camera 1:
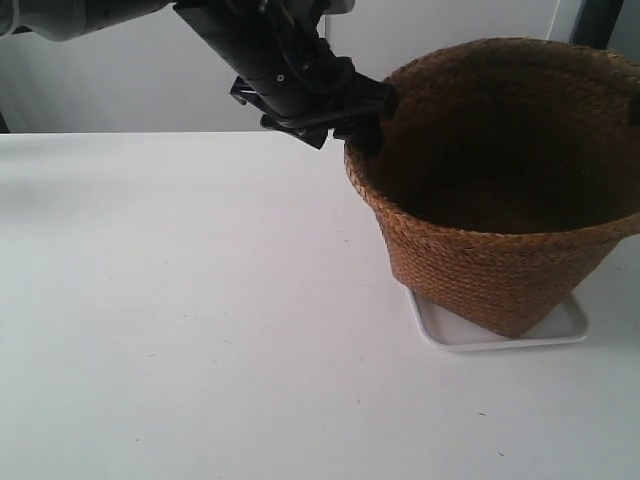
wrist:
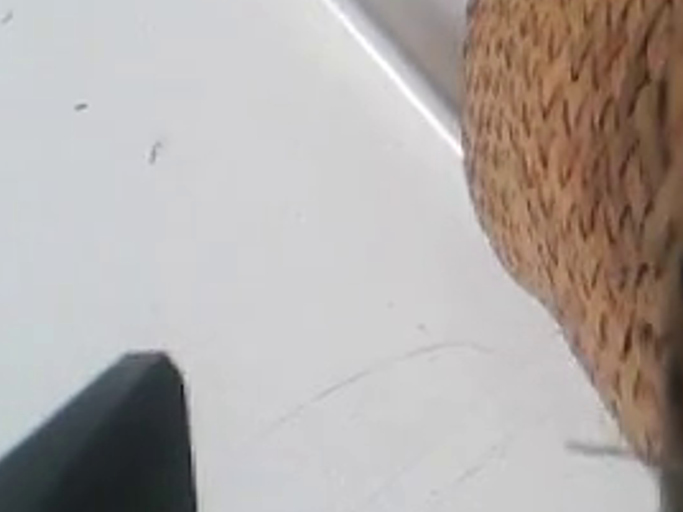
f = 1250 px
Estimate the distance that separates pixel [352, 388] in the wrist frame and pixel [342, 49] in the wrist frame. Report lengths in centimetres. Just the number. 9.3
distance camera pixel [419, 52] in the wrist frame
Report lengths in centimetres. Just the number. 34.9
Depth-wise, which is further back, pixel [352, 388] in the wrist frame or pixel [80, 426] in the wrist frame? pixel [352, 388] in the wrist frame
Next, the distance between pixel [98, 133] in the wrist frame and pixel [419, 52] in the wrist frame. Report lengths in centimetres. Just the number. 8.9
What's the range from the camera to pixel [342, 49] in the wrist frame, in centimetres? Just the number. 35.1
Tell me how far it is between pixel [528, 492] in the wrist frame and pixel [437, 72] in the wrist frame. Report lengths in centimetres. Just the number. 11.6
